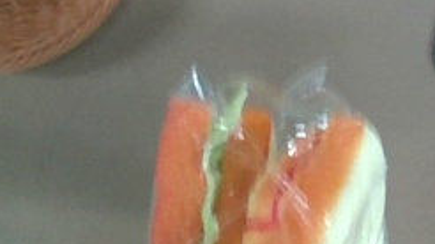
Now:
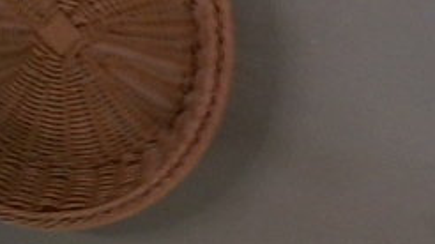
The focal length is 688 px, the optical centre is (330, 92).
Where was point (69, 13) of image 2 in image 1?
out of view
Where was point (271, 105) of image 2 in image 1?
out of view
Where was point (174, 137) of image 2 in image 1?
out of view
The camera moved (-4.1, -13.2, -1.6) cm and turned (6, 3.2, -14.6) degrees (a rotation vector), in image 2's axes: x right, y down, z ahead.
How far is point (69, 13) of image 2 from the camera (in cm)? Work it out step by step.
In image 1: out of view, so can't triangulate
Depth ≈ 53.1 cm
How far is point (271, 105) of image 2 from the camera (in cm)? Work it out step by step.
In image 1: out of view, so can't triangulate
Depth ≈ 54.5 cm
